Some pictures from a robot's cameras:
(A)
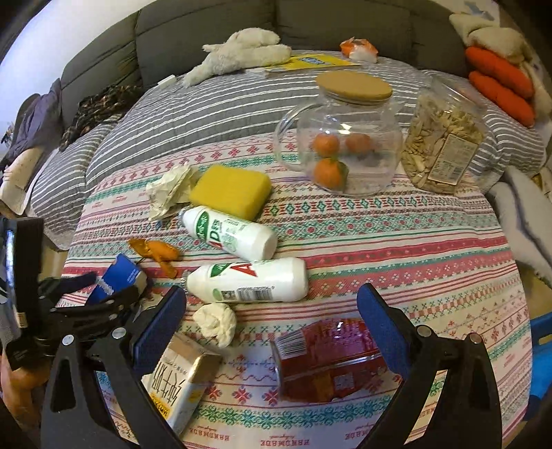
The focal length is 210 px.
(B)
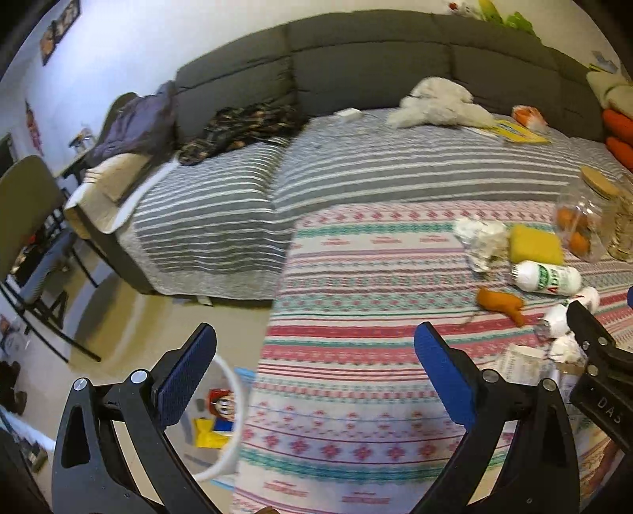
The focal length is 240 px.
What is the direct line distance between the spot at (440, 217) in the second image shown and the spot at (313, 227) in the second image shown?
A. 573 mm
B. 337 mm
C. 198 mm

C. 198 mm

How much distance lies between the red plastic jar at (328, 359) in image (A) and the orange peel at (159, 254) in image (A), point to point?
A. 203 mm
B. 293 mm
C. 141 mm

A. 203 mm

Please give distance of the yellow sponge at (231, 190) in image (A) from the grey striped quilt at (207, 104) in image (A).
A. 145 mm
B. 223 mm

B. 223 mm

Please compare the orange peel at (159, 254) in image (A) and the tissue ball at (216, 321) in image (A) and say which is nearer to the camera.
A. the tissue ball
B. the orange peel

A. the tissue ball

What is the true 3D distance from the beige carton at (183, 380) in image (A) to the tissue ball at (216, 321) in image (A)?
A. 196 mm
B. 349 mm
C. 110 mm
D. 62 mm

D. 62 mm

